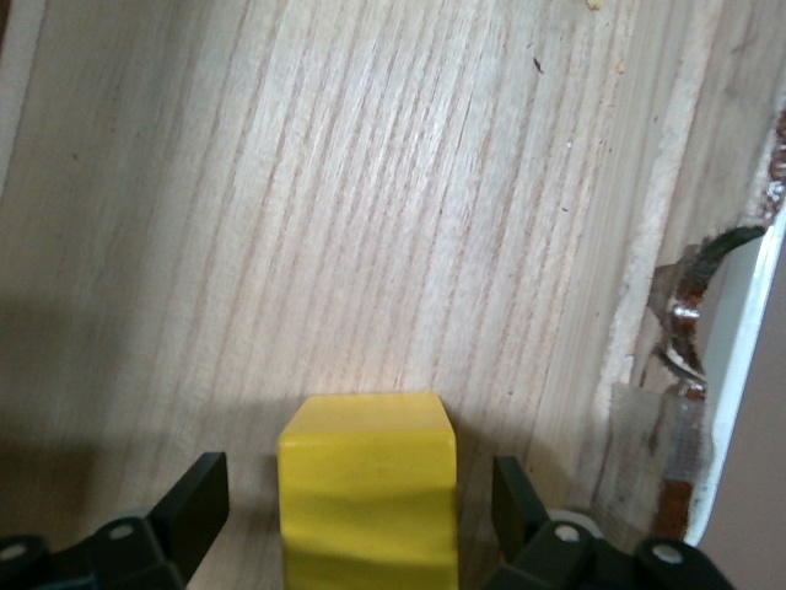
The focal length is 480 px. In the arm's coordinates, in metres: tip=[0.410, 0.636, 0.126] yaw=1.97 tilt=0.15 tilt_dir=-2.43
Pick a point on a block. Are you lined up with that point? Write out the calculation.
Block: pixel (367, 492)
Going straight down, the gripper lands at: (364, 470)
Error right in the picture: about 0.003 m
Error up in the picture: about 0.002 m
Picture right, in the arm's axes = (cos(yaw), sin(yaw)) = (cos(1.97), sin(1.97)) = (-0.389, 0.921)
Picture up, in the arm's axes = (-sin(yaw), cos(yaw)) = (-0.921, -0.389)
Move = error right * picture right + error up * picture up = 0.003 * (-0.389, 0.921) + 0.002 * (-0.921, -0.389) = (-0.003, 0.002) m
Target = tip + move = (0.410, 0.636) + (-0.003, 0.002) = (0.407, 0.638) m
Length of the move = sqrt((-0.003)^2 + 0.002^2) = 0.004 m
Lined up (within 0.02 m)? 0.004 < 0.02, so yes
